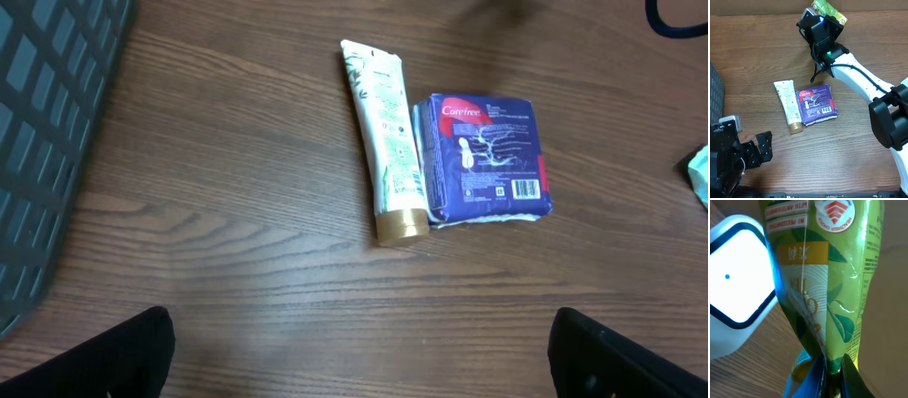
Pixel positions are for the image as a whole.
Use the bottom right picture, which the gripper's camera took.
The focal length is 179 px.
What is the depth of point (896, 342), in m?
0.388
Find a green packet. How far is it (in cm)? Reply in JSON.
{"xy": [824, 282], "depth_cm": 7.7}
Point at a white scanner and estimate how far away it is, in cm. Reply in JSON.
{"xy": [719, 304], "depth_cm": 15.3}
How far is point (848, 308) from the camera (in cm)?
8.1
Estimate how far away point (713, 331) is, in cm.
15.4
